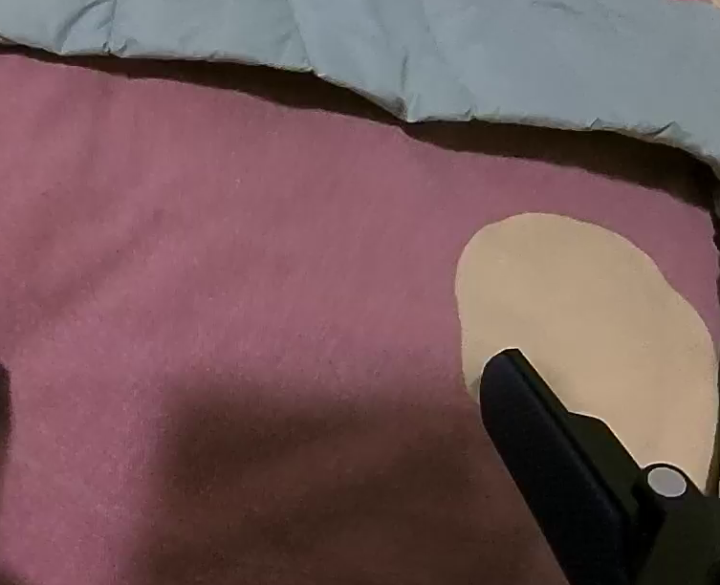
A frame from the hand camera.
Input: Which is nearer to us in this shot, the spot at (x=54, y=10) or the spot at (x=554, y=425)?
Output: The spot at (x=554, y=425)
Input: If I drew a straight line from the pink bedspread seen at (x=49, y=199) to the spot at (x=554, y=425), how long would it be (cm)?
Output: About 11.1 cm
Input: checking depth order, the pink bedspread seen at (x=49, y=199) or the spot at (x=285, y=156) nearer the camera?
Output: The pink bedspread seen at (x=49, y=199)
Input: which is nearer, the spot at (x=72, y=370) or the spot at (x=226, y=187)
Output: The spot at (x=72, y=370)
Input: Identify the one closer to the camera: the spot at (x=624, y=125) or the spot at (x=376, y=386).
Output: The spot at (x=376, y=386)
